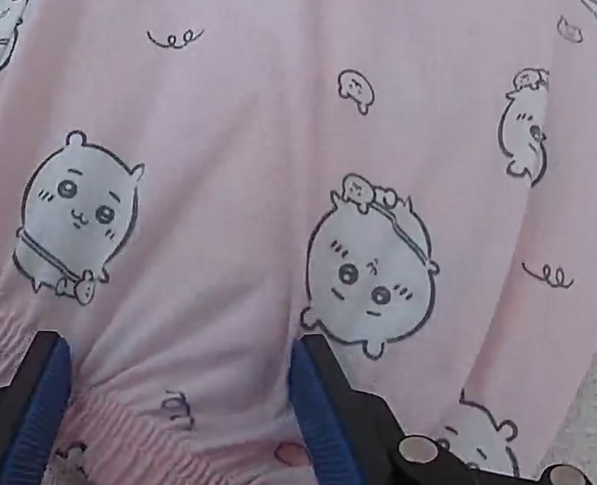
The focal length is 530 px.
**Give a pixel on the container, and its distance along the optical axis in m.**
not in view

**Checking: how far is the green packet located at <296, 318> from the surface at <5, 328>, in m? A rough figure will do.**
not visible

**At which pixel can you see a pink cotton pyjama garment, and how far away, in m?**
<220, 64>, 0.13 m

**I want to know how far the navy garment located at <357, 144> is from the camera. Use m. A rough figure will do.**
navy garment not found

